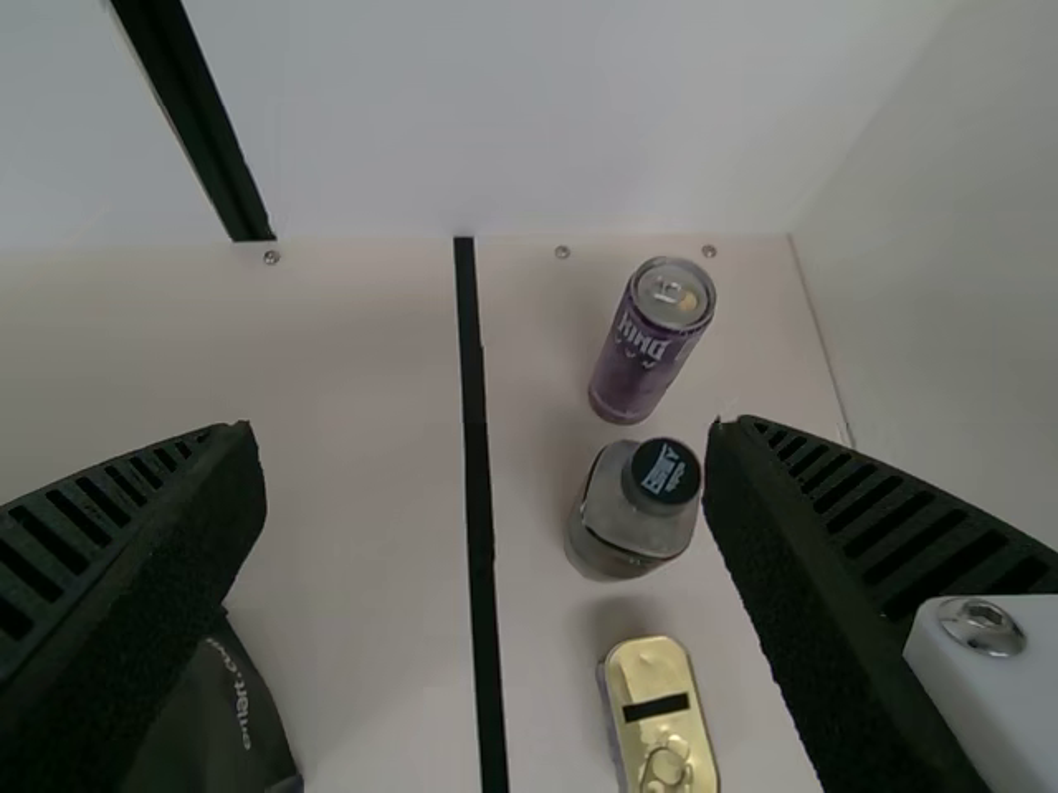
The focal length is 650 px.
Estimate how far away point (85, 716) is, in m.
0.066
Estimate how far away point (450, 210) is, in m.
0.558
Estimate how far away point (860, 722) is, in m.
0.064
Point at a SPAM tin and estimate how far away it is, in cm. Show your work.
Position in the image: (657, 674)
Opposite edges: (612, 728), (701, 710)
Apparent span = √((701 - 612)² + (728 - 710)²) = 91 px
Physical span ≈ 5.6 cm
Depth = focal length · physical span / apparent span = 650 · 5.6 / 91 = 40.0 cm
